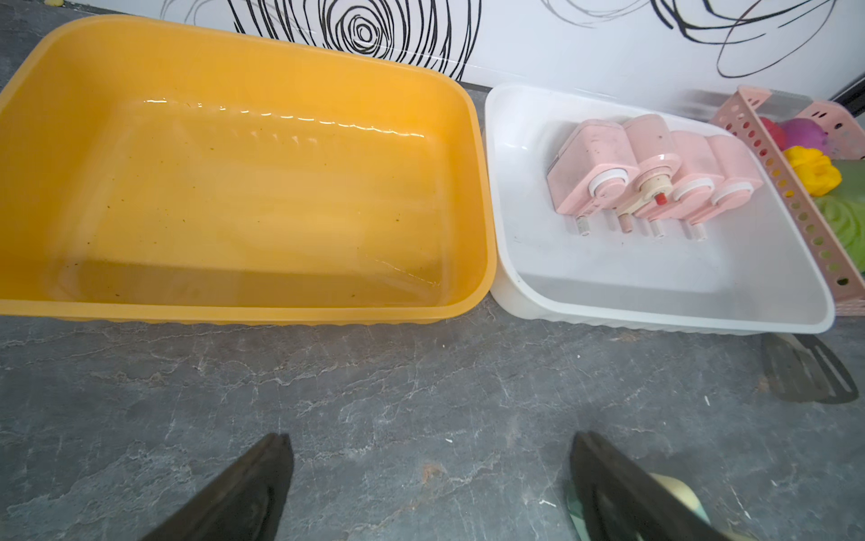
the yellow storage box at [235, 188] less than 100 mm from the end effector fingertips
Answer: no
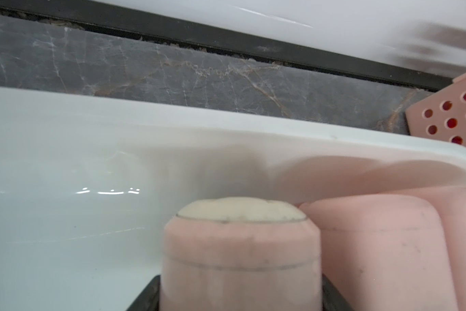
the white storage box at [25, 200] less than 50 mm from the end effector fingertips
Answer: no
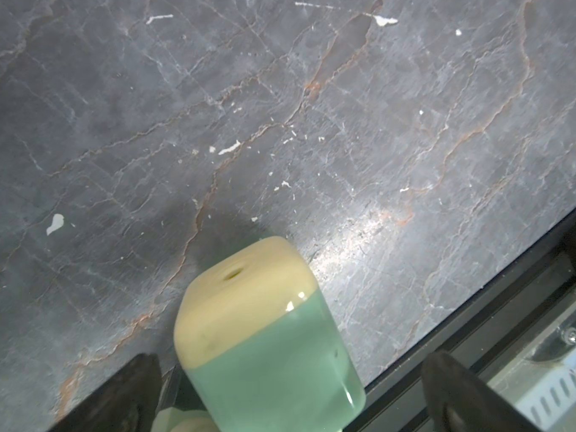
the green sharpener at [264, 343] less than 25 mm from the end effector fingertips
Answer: yes
